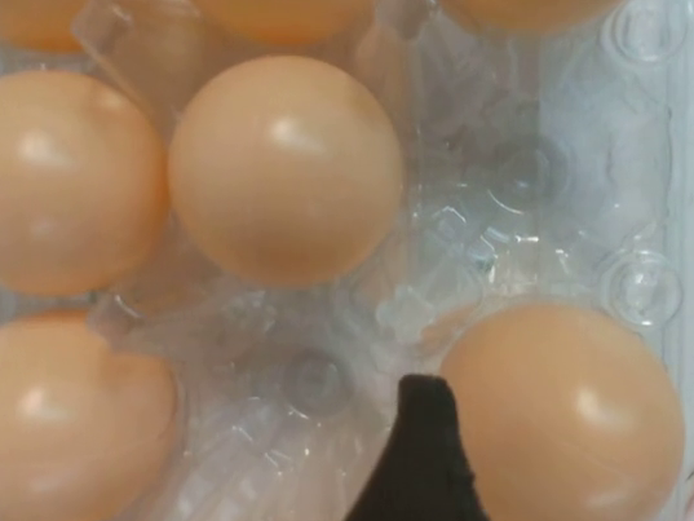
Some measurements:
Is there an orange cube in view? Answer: No
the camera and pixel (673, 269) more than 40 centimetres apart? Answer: No
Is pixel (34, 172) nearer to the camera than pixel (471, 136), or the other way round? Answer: Pixel (34, 172)
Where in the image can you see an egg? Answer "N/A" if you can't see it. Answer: (565, 427)
